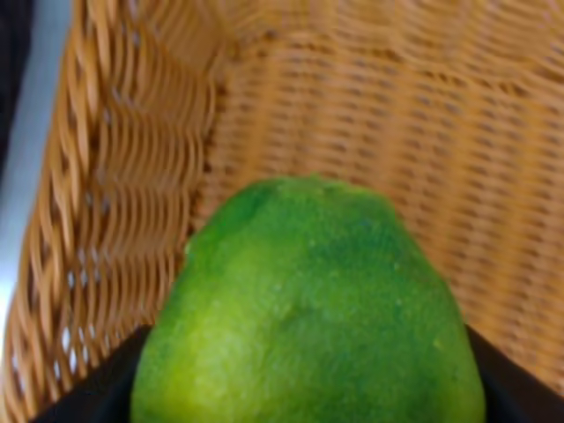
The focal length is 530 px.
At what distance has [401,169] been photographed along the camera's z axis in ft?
0.664

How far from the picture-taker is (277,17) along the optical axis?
0.194 m

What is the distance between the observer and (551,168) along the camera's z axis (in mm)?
201

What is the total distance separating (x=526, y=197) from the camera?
7.92 inches

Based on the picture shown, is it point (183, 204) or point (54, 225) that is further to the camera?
point (183, 204)

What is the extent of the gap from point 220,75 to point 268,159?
3.6 cm

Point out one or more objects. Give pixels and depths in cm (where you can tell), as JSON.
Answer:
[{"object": "weave", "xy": [423, 114], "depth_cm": 20.1}, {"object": "fruit", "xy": [307, 308]}]

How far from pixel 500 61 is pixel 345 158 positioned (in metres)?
0.064

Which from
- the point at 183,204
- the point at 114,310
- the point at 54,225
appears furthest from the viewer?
the point at 183,204

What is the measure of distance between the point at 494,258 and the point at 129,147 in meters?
0.138

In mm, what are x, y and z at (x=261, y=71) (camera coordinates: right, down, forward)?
(-8, -55, 203)

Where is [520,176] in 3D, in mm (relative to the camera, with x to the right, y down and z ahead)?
(90, -14, 201)

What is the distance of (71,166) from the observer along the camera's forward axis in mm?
146

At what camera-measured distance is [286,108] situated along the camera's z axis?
203mm

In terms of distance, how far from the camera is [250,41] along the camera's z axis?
202 millimetres

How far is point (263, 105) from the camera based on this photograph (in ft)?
0.669

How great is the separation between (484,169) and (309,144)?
0.066m
